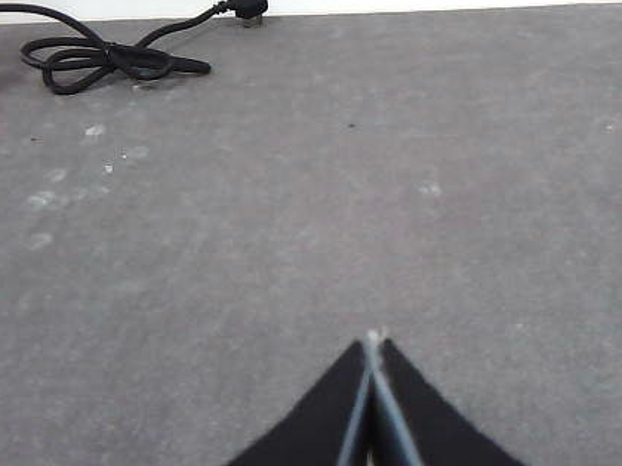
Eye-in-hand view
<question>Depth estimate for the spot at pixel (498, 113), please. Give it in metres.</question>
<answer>approximately 0.501m</answer>
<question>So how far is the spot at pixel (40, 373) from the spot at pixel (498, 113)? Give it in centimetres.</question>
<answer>approximately 36.1cm</answer>
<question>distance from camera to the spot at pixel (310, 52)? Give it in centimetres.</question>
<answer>approximately 63.4cm</answer>
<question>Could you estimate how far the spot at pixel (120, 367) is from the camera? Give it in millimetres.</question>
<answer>approximately 300mm</answer>
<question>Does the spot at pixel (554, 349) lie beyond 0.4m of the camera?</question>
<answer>no</answer>
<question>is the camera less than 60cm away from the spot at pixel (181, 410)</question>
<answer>yes</answer>
